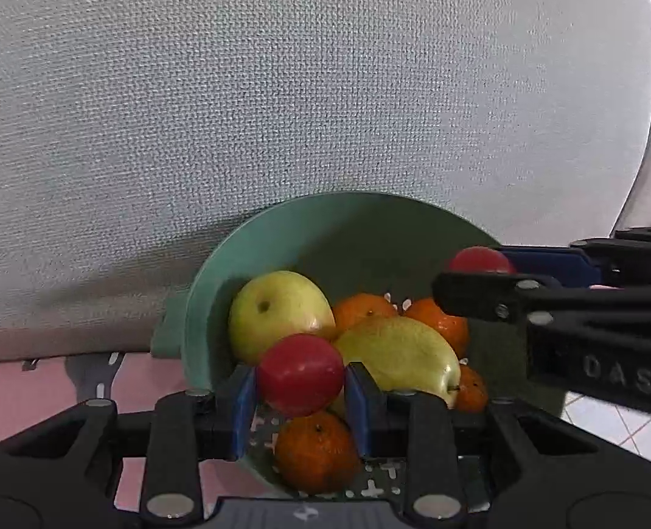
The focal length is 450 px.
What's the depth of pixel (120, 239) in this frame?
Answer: ~23.7 cm
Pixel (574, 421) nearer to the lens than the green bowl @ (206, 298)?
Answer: no
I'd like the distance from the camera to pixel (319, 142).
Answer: ~25.1 cm
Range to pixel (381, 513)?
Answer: ~6.0 cm
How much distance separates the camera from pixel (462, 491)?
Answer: ~6.5 cm
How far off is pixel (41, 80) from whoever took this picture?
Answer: ~17.8 cm
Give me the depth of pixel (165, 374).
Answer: ~25.5 cm
